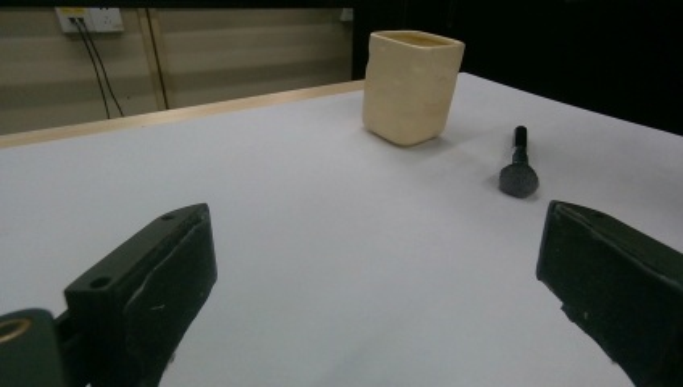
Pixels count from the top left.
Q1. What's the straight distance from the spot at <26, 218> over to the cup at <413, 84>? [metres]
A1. 0.340 m

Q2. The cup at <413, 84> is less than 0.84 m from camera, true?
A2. yes

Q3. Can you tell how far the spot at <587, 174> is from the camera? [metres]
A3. 0.372 m

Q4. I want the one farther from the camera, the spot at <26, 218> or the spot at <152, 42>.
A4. the spot at <152, 42>

